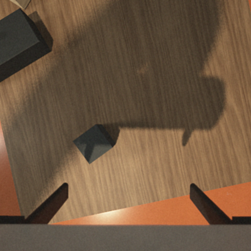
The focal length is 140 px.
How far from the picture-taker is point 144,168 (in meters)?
0.17

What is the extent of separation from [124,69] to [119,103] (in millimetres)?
43

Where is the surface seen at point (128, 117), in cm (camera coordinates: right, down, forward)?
(0.4, -1.0, 17.5)

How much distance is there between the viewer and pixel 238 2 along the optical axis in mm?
167

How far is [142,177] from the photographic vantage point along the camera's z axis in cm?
17.4

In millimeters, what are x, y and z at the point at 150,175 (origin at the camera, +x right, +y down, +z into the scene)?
(31, 62, 174)

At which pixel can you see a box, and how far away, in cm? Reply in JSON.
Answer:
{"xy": [4, 50], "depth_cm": 15.8}

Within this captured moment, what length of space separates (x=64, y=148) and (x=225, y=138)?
19.9 cm

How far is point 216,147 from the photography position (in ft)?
0.56

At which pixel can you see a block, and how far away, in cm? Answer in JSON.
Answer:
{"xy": [94, 142], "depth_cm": 14.7}

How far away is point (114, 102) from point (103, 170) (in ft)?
0.28

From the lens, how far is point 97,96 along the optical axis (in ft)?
0.58

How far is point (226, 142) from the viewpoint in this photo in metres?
0.17

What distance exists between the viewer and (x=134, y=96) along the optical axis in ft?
0.57

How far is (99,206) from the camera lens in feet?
0.58

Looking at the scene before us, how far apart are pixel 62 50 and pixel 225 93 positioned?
0.681 feet
